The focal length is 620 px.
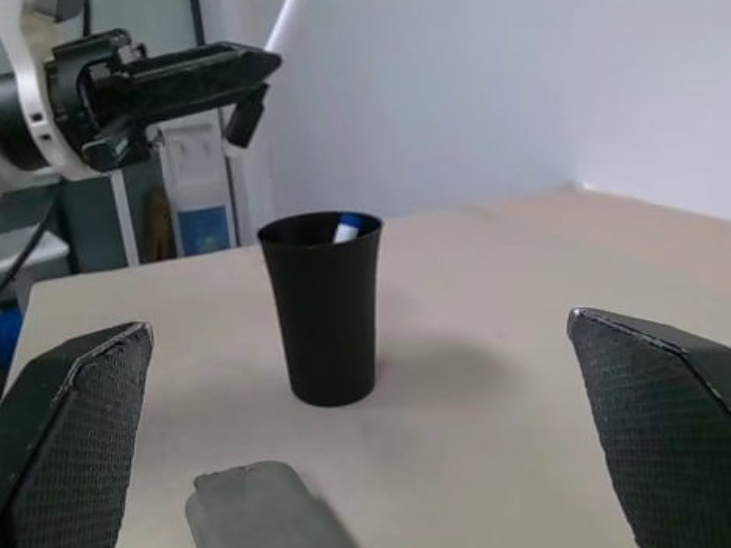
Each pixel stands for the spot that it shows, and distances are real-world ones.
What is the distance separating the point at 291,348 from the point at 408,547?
0.547 ft

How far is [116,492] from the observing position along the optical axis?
0.257 feet

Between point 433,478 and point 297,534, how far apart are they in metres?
0.09

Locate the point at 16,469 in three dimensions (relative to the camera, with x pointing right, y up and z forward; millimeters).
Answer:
(-34, -19, 56)

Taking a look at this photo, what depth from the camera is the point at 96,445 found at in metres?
0.07

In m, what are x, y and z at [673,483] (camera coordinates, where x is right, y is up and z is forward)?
(0.037, -0.026, 0.078)

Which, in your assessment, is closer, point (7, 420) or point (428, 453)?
point (7, 420)

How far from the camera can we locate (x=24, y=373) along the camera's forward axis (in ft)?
0.23

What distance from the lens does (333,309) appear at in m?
0.39

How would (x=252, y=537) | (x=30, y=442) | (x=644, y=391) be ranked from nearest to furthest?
(x=30, y=442), (x=644, y=391), (x=252, y=537)

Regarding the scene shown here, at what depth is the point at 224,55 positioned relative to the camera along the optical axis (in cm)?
30.2

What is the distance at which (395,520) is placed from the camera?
300 mm

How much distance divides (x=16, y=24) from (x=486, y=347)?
36.0 cm

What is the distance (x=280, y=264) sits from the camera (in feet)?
1.28

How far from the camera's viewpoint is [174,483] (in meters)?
0.34

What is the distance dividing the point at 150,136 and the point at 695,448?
292mm

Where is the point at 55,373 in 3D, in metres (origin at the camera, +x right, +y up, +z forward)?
(-0.037, -0.012, 0.070)

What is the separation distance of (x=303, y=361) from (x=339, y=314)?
41mm

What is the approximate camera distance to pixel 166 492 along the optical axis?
0.33 metres

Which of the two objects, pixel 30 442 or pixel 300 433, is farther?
pixel 300 433

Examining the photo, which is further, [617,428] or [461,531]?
[461,531]

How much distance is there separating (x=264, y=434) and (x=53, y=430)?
331 millimetres

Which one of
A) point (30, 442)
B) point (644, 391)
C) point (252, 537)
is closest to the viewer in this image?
point (30, 442)
